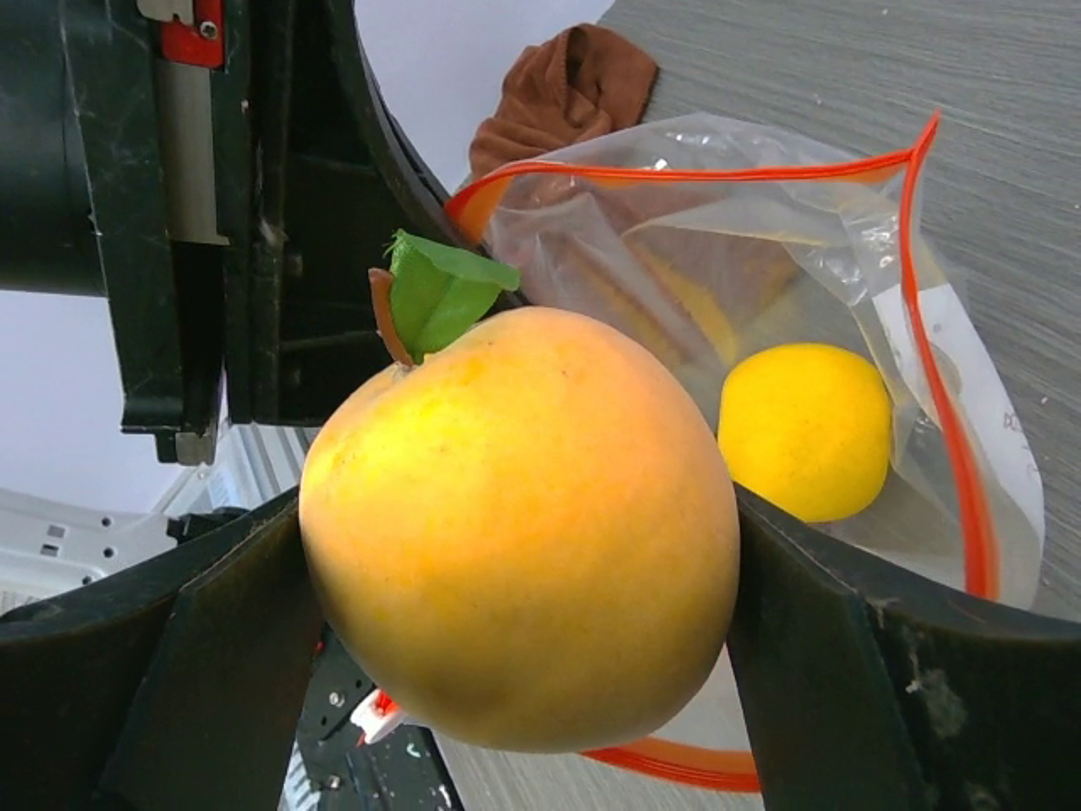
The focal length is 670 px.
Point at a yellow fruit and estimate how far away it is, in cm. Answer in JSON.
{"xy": [519, 524], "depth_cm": 10.0}
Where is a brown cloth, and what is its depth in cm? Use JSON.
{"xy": [576, 88], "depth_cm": 56.3}
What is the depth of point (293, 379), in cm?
15.0
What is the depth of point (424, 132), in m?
0.654
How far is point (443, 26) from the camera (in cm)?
61.2
